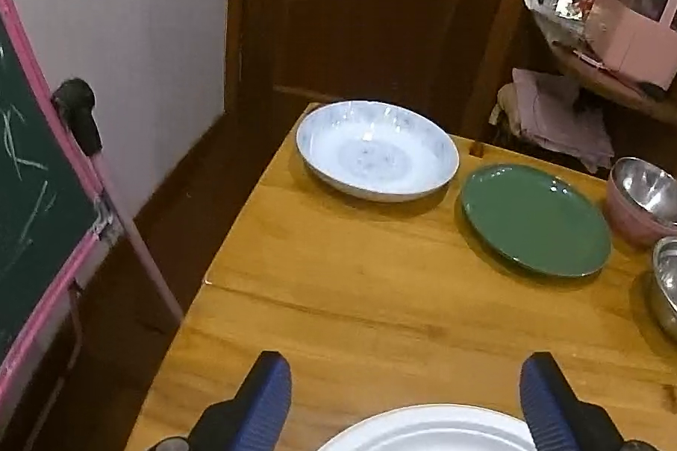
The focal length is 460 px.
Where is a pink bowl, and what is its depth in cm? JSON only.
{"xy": [628, 219], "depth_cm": 48.0}
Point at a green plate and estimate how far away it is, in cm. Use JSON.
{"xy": [525, 212], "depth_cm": 49.2}
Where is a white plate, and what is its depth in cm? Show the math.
Pixel: (380, 151)
Opposite edges: (296, 132), (456, 169)
Span in the image = sqrt((456 - 296)^2 + (169 - 132)^2) = 164 px
Real span: about 17.9 cm
Distance = focal length * real span / span in the image = 460 * 17.9 / 164 = 50.2 cm
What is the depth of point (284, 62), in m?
1.438
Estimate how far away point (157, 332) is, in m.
1.001
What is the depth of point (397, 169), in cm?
50.0
